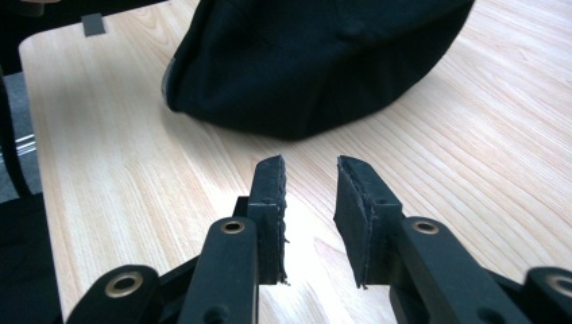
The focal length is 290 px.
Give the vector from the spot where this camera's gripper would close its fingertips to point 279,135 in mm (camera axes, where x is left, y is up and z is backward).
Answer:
(13, 26, -103)

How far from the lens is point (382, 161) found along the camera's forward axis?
0.205 meters

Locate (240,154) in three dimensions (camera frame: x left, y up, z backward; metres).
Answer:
(0.032, 0.005, -0.209)

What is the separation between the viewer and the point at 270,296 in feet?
0.493

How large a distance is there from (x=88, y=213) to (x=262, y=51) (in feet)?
0.496

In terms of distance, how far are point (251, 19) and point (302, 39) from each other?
0.036 metres

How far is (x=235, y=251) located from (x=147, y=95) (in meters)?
0.234

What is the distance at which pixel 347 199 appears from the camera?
92mm

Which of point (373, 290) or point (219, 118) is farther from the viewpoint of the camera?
point (219, 118)

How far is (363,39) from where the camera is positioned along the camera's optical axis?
0.182 m

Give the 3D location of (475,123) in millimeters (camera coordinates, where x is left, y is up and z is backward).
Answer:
(-148, 30, -227)

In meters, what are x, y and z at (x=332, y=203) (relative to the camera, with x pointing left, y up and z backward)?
(-0.029, -0.026, -0.184)

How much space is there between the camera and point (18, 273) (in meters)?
0.216

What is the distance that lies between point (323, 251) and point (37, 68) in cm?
31.8

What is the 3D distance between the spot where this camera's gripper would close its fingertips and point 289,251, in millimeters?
69

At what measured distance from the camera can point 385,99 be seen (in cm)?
23.2

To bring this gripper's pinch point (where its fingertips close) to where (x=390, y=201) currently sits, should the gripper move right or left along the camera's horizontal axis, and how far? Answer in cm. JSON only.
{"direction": "right", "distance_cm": 1.8}

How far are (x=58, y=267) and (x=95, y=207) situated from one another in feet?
0.126

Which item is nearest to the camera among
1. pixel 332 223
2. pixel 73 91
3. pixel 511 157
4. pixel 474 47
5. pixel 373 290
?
pixel 373 290

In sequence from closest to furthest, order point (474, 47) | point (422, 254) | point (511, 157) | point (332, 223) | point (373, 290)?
point (422, 254)
point (373, 290)
point (332, 223)
point (511, 157)
point (474, 47)

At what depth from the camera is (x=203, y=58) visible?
202 millimetres

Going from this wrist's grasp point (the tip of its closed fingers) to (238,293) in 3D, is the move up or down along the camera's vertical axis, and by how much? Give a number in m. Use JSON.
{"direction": "down", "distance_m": 0.016}

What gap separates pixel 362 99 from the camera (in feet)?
0.727

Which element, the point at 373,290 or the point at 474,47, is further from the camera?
the point at 474,47

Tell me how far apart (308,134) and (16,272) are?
239 mm

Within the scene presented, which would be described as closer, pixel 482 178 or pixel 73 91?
pixel 482 178

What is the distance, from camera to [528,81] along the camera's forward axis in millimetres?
260
